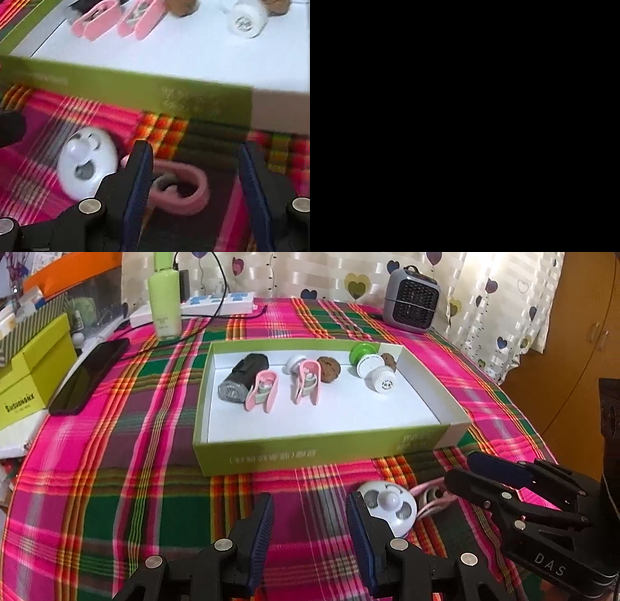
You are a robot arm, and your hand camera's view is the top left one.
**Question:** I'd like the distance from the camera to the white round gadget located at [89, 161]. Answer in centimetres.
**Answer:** Estimated at 15.3 centimetres.

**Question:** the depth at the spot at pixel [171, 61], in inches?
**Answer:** Its depth is about 8.4 inches.

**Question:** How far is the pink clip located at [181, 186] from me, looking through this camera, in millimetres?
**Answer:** 144 millimetres from the camera.

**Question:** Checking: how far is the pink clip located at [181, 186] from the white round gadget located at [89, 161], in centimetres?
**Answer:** 4.8 centimetres or so.

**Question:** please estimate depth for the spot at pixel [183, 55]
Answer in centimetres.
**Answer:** About 21.5 centimetres from the camera.

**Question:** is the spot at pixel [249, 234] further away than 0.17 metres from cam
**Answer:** No

